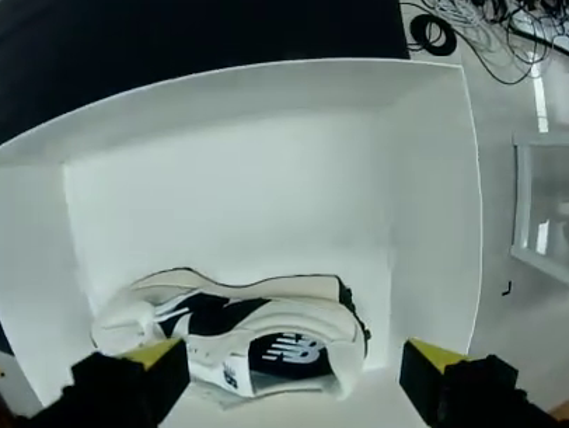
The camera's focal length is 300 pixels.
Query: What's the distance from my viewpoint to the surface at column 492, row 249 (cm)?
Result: Estimated at 108.5 cm.
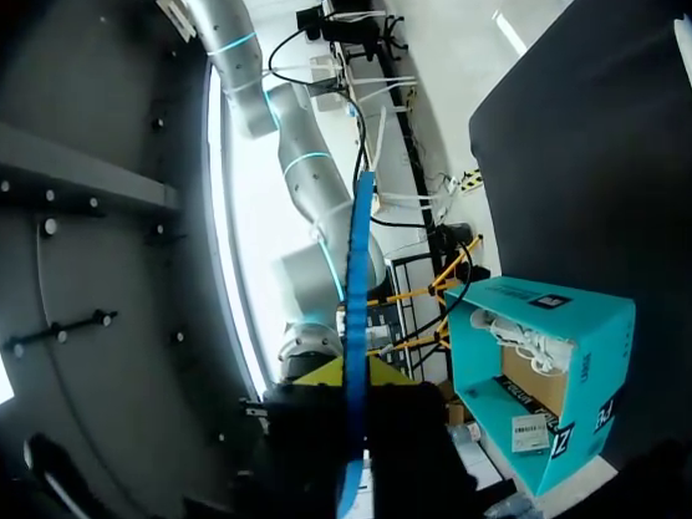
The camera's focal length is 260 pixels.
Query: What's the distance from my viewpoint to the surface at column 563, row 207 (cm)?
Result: Estimated at 31.1 cm.
